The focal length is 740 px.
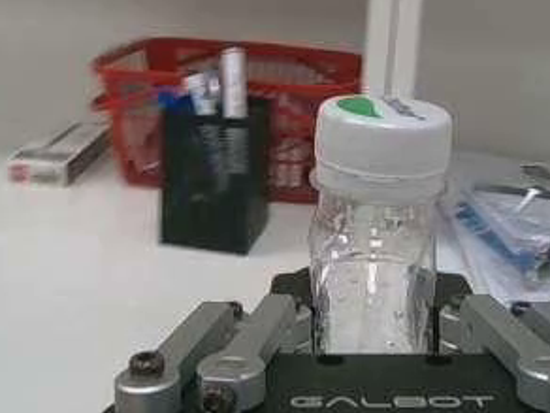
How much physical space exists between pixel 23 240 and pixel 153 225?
0.323ft

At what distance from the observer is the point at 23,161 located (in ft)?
2.23

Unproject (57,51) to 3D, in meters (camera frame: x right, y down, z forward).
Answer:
(-0.240, -0.172, 0.818)

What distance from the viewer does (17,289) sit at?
1.669 ft

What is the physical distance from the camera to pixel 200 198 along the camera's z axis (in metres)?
0.56

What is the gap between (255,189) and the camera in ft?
1.84

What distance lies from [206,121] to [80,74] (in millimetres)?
347

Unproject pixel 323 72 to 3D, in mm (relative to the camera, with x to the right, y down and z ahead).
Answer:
(51, -141, 760)

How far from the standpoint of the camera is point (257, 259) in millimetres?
560

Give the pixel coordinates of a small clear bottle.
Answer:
(377, 231)

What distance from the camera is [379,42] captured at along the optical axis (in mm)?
522

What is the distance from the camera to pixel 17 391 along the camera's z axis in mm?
411

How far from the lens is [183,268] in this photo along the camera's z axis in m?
0.54
